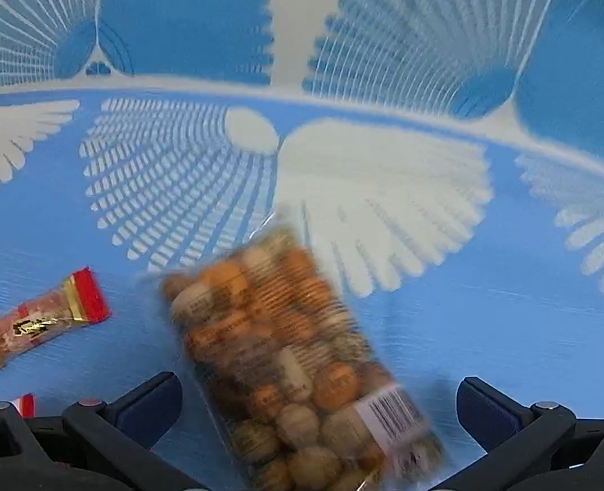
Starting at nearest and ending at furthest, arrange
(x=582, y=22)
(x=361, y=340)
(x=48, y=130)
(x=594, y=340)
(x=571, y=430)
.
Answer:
1. (x=571, y=430)
2. (x=361, y=340)
3. (x=594, y=340)
4. (x=582, y=22)
5. (x=48, y=130)

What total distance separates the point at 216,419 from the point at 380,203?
0.138 m

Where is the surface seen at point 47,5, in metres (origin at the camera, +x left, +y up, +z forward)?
(0.192, 0.184, 0.237)

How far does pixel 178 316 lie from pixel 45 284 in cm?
8.3

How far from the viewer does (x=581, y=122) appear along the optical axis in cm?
24.7

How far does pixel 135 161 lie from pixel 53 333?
0.386ft

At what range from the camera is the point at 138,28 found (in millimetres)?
252

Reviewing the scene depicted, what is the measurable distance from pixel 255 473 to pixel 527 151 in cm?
26.5

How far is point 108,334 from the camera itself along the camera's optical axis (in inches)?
6.57

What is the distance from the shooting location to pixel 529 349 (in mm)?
168

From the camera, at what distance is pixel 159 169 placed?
9.24 inches

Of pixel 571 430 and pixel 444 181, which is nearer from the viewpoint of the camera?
pixel 571 430

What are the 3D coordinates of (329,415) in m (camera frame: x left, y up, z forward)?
(-0.008, -0.053, 0.126)

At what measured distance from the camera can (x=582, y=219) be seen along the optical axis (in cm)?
22.4

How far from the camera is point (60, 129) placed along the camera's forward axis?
261 millimetres

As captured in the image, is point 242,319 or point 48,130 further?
point 48,130

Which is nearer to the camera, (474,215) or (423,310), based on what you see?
(423,310)

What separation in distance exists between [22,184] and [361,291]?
0.222 meters

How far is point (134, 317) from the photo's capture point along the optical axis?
17.3cm

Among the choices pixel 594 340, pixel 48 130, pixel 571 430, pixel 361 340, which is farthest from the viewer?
pixel 48 130

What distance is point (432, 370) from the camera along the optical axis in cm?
16.2

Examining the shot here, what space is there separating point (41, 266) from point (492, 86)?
29.2 cm

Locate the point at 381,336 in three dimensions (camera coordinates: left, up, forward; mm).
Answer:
(-33, -38, 172)
